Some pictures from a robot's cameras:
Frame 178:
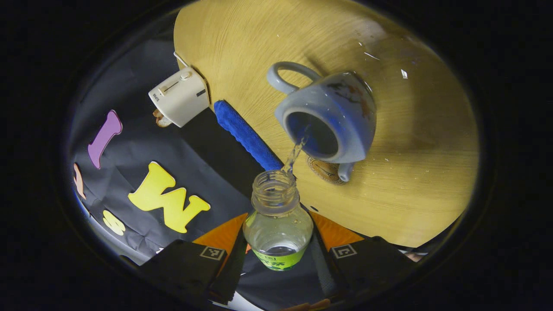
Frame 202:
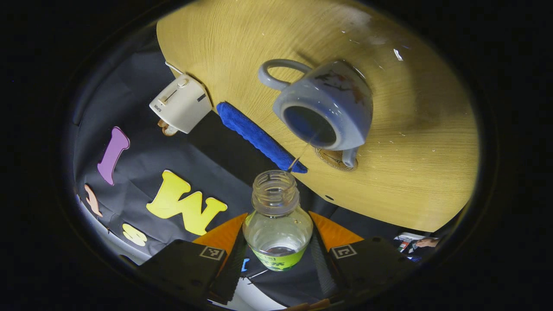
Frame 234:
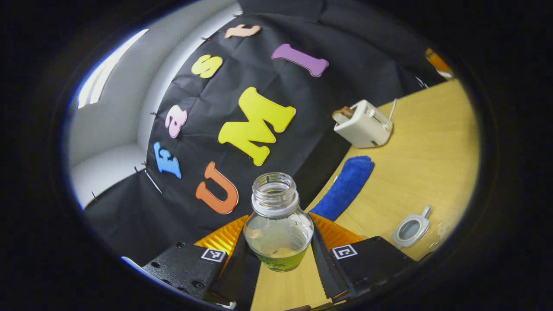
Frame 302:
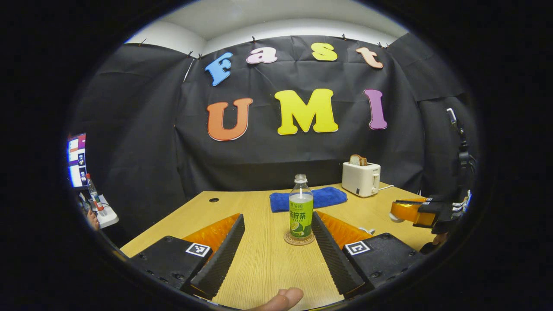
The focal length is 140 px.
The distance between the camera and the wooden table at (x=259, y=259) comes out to 23.7 cm.
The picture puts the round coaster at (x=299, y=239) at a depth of 30.0 cm.
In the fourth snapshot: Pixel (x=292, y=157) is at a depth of 70.2 cm.
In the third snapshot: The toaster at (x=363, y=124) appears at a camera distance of 35.5 cm.
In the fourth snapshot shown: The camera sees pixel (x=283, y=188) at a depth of 73.2 cm.
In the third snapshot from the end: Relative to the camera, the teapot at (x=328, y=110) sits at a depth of 6.8 cm.
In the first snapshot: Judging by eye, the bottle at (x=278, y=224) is 9.1 cm from the camera.
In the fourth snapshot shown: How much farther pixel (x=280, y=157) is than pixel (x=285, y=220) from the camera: 28.4 cm.
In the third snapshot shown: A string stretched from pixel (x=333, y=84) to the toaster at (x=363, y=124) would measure 31.6 cm.
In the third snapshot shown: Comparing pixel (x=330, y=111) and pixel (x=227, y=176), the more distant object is pixel (x=227, y=176).
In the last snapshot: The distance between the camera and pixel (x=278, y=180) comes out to 72.5 cm.
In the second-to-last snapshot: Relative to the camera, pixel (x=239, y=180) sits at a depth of 65.5 cm.
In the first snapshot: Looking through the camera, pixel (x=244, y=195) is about 58.3 cm away.
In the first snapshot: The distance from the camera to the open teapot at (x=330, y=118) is 6.6 cm.
